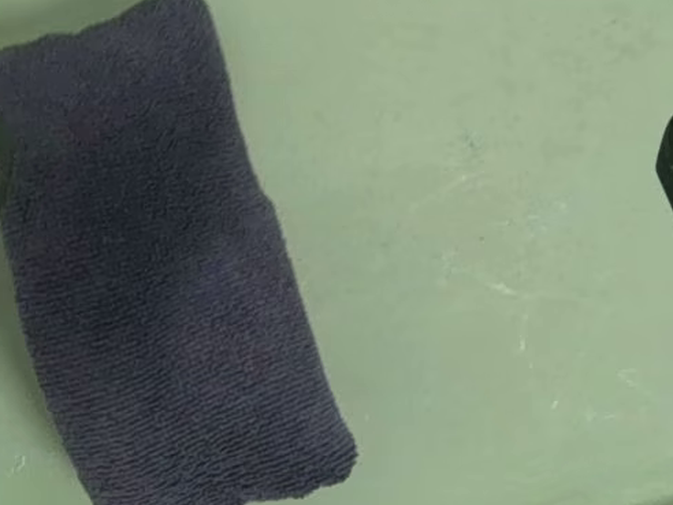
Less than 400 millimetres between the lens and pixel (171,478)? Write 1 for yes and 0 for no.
1

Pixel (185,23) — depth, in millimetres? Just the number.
196

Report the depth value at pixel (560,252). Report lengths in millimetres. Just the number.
266

